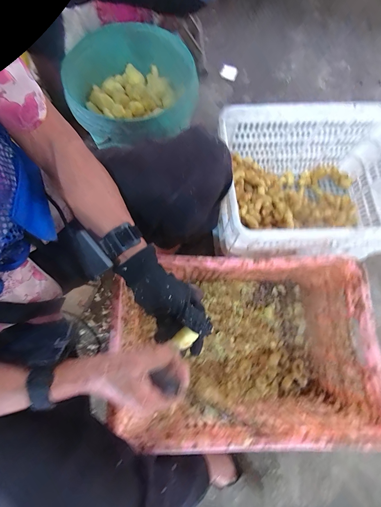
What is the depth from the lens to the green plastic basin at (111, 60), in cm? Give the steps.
Edge pixels: (62, 84), (199, 84)
Physical size across the view: about 33.6 cm
Apparent size = 199 - 62 = 137 px
Focal length: about 250 px
Depth = focal length * physical size / apparent size = 250 * 33.6 / 137 = 61.3 cm
